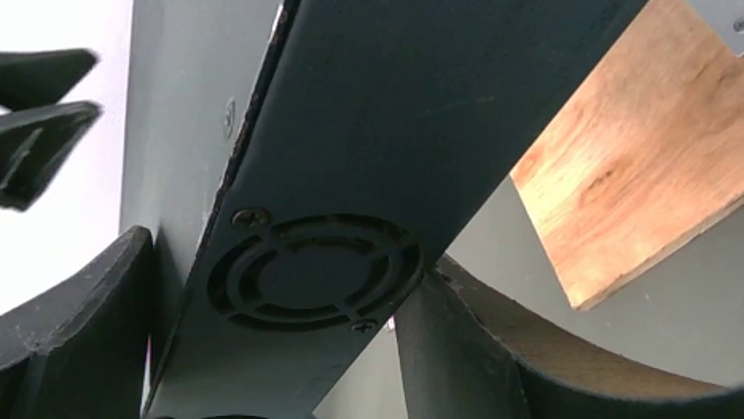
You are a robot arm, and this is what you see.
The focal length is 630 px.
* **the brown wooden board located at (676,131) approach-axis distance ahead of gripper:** 16 cm
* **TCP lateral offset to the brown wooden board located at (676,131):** right 22 cm
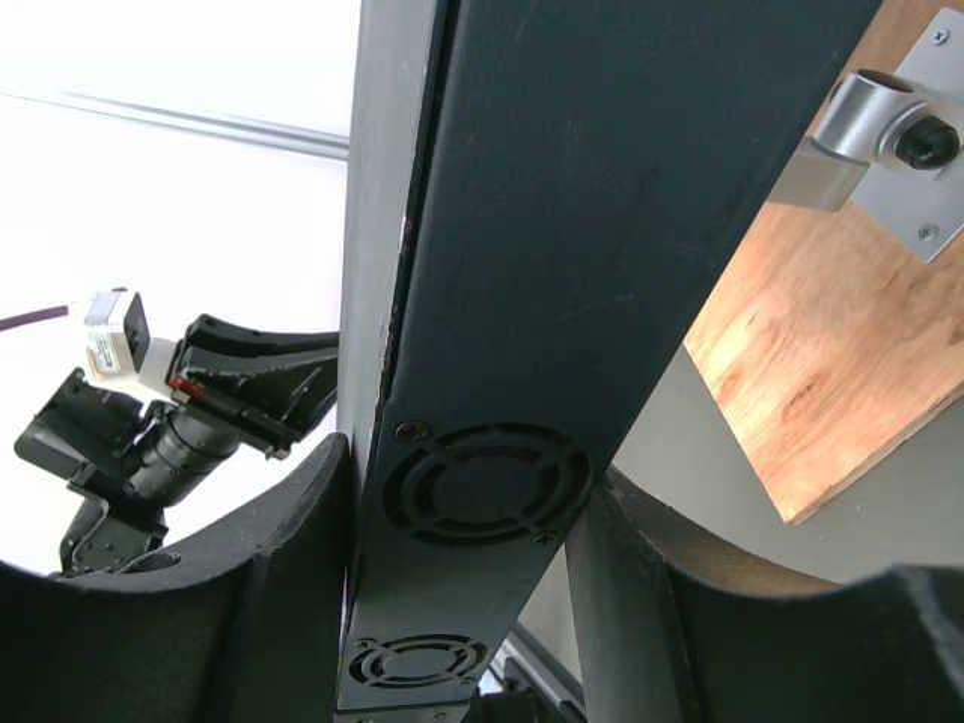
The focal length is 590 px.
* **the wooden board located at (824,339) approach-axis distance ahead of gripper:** 17 cm
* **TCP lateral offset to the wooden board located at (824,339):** right 22 cm
